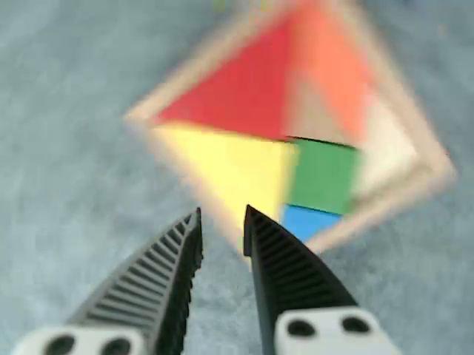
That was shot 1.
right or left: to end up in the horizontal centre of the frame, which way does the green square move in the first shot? Left
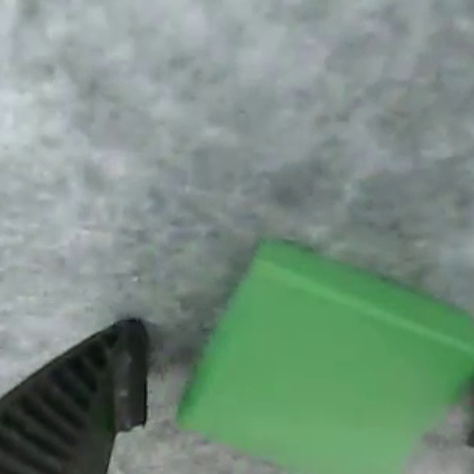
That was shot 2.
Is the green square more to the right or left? Right
